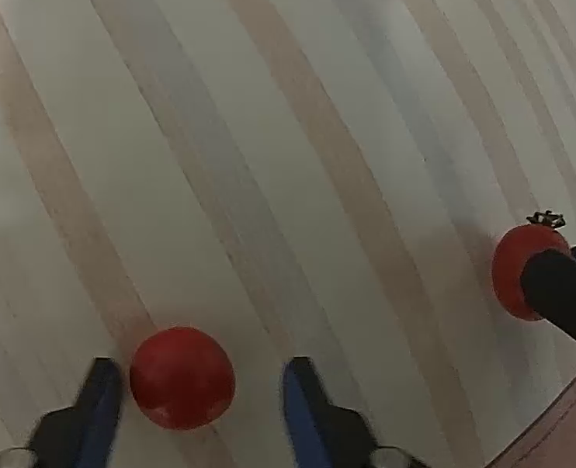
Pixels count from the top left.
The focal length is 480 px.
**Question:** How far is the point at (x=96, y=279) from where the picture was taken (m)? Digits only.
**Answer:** 0.119

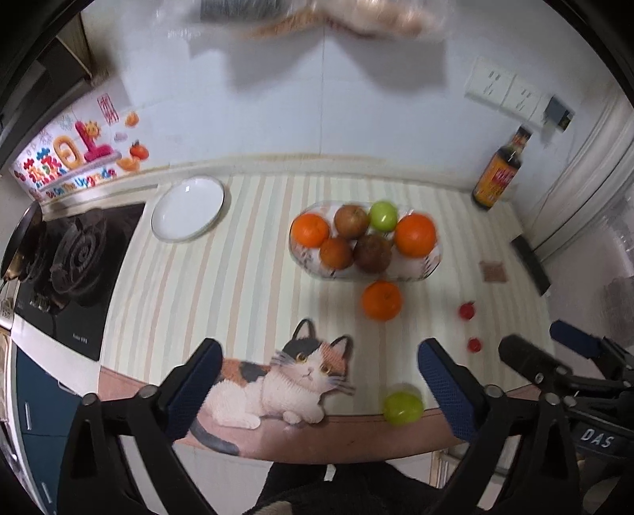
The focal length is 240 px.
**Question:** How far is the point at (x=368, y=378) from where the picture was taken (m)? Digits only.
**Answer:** 0.337

